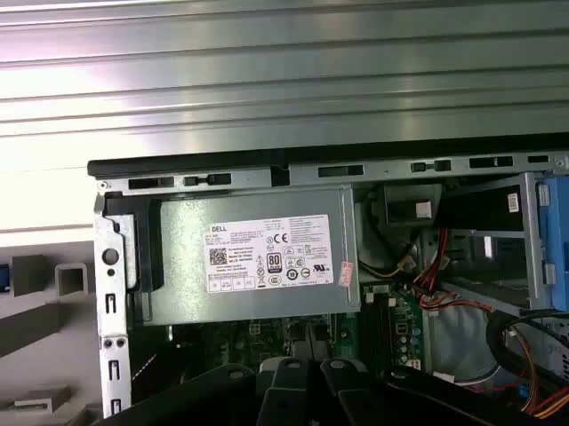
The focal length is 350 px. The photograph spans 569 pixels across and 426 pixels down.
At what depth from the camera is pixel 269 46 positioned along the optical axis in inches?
14.86

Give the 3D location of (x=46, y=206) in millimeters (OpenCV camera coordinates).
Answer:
(-252, -12, 369)

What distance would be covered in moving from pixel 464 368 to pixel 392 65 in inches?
13.08

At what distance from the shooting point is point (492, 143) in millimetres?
209

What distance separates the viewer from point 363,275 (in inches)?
14.36

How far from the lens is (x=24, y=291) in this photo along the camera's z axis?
1.098 ft

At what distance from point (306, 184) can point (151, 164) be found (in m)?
0.091

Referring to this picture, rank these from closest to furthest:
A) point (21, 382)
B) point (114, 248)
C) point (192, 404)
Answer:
1. point (192, 404)
2. point (114, 248)
3. point (21, 382)

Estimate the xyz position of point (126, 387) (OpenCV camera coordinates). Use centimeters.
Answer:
(-8.9, 9.6, 19.6)

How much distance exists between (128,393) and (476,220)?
272 millimetres

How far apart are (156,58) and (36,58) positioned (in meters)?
0.129

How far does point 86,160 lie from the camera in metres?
0.371

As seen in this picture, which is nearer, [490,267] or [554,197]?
[554,197]

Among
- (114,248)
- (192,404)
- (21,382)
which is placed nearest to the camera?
(192,404)

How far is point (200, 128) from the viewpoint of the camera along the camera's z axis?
0.374 m

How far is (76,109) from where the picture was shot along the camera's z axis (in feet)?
1.222

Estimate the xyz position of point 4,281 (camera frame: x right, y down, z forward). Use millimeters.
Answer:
(-258, 59, 320)

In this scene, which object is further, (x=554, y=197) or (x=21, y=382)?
(x=21, y=382)

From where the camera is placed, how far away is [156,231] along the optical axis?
0.691ft

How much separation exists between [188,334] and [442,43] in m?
0.402

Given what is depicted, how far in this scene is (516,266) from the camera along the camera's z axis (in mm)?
361

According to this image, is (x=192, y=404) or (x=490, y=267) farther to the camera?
(x=490, y=267)

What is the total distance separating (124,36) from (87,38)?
40 mm
